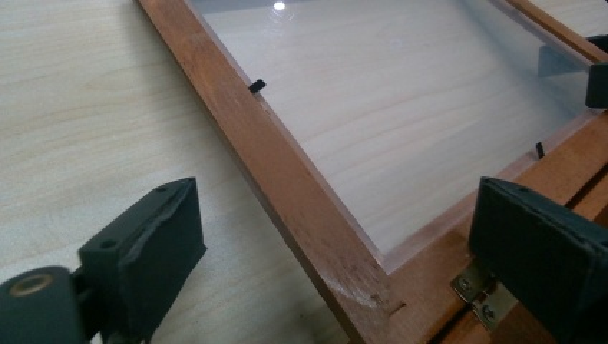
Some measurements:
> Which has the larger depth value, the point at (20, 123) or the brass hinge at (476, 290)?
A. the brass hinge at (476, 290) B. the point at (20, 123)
B
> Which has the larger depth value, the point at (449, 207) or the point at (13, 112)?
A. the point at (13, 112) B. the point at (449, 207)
B
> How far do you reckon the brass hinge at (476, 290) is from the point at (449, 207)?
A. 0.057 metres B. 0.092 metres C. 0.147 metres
B
